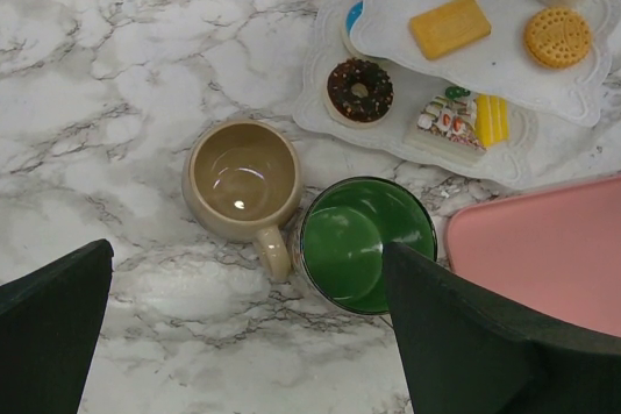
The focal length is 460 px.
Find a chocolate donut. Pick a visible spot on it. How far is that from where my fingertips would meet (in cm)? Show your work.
Where the fingertips would meet: pixel (245, 251), depth ≈ 14.9 cm
Chocolate donut: pixel (359, 88), depth ≈ 44.7 cm
Ahead = object depth - fingertip depth = 44.7 - 14.9 = 29.8 cm
Right of the fingertips ≈ 9.8 cm
Down from the fingertips ≈ -12.2 cm
Total distance = √(ahead² + right² + down²) = √(29.8² + 9.8² + (-12.2)²) = 33.7 cm
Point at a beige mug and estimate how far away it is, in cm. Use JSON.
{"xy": [243, 187], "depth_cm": 42.6}
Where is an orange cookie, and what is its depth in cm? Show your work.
Location: (558, 34)
Edges: (525, 37), (591, 37)
Apparent size = 591 - 525 = 66 px
True size ≈ 5.0 cm
Depth = focal length · true size / apparent size = 460 · 5.0 / 66 = 34.8 cm
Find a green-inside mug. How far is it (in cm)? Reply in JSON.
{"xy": [341, 234], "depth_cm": 36.8}
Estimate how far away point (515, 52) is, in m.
0.351
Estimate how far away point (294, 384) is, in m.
0.411
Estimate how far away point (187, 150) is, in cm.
44.5
